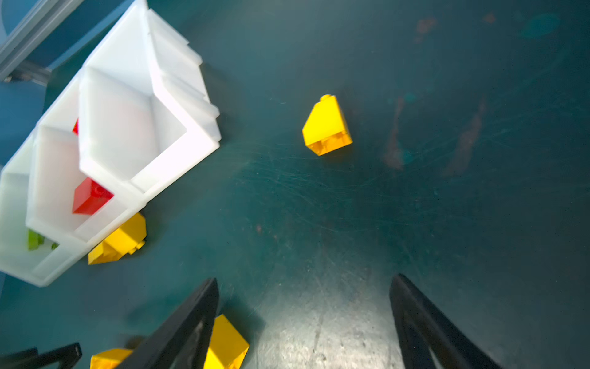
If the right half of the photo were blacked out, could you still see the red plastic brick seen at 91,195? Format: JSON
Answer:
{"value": "yes"}
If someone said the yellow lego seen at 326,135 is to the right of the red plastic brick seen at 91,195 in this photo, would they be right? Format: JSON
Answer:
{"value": "yes"}
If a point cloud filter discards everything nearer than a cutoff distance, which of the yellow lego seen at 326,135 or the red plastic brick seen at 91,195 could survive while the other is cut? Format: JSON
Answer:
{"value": "the red plastic brick"}
